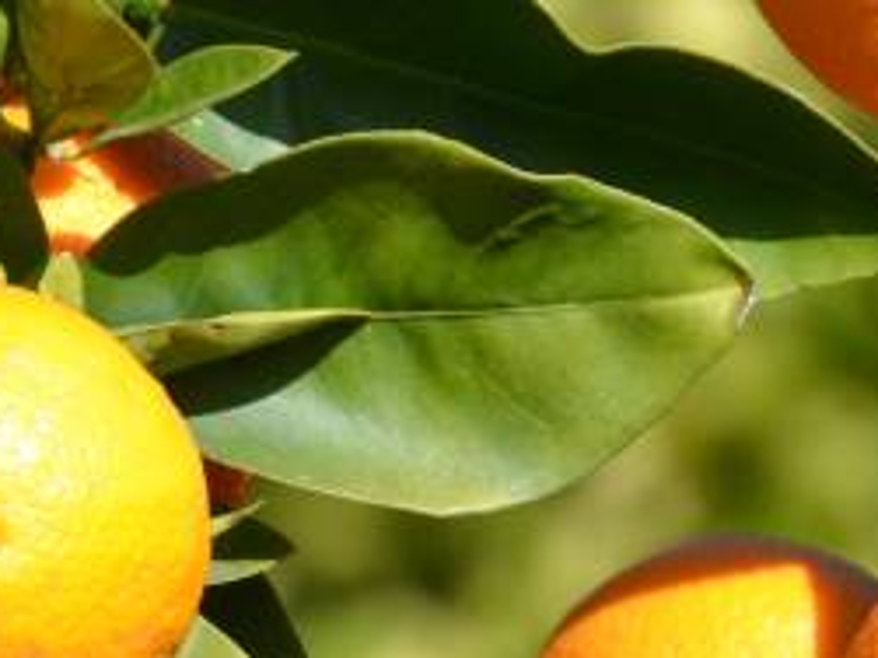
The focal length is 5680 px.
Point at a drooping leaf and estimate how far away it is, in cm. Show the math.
Pixel: (421, 316)
Edges: (92, 295), (729, 337)
Span in the image = √((729 − 92)² + (337 − 295)²) = 638 px
True span ≈ 9.6 cm
Distance = focal length × true span ÷ span in the image = 5680 × 9.6 ÷ 638 = 85.5 cm
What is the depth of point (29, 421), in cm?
81.0
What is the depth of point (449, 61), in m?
0.891
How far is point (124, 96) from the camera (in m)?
0.843
